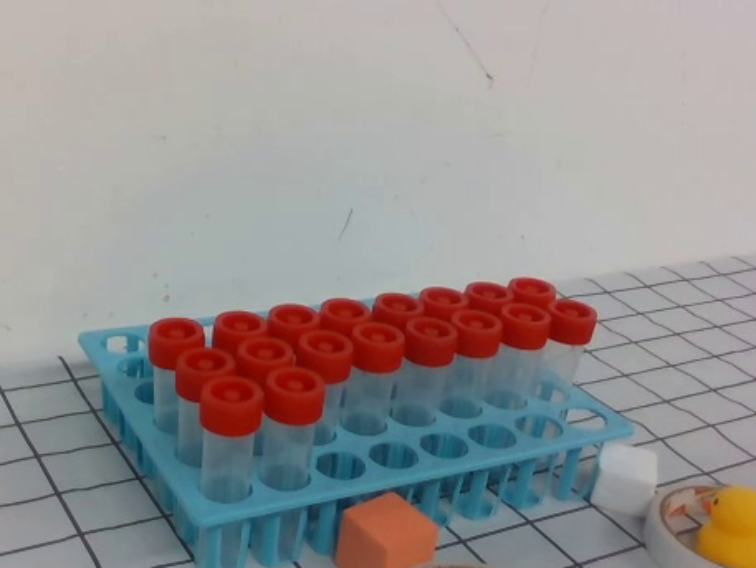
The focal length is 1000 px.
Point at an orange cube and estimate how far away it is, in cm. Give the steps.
Pixel: (386, 537)
Opposite edges: (350, 509), (409, 567)
Size in pixels = √((409 − 350)² + (567 − 509)²) = 83 px
Real size ≈ 4.1 cm
Depth = focal length × real size / size in pixels = 1000 × 4.1 / 83 = 49.4 cm
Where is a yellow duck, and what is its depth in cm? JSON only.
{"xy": [735, 539], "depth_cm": 53.1}
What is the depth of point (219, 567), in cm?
50.0
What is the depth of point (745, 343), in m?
0.819
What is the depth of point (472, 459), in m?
0.532
